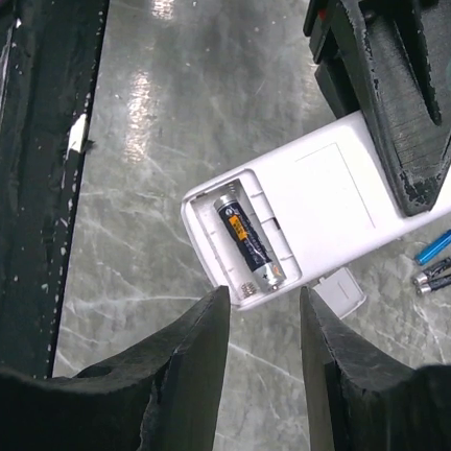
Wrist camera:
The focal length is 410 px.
Question: From the viewpoint of someone standing in front of the camera but facing toward the lens, on which side, right or left, does the dark battery @ <235, 219> sit relative to the blue battery @ <447, 239>?
Answer: right

Question: If a cord tied at the lens exactly reached the blue battery @ <447, 239>, would it be too short for the dark battery @ <235, 219>?
Answer: no

Question: Suppose the picture is reflected across a vertical line. Would the dark battery @ <235, 219> then sit to the right or left of the blue battery @ <447, 239>?
Answer: right

Question: Imagine walking toward the camera from a point far beyond both objects along its line of sight. Which would you reach first, the dark battery @ <235, 219> or the blue battery @ <447, 239>?
Answer: the blue battery

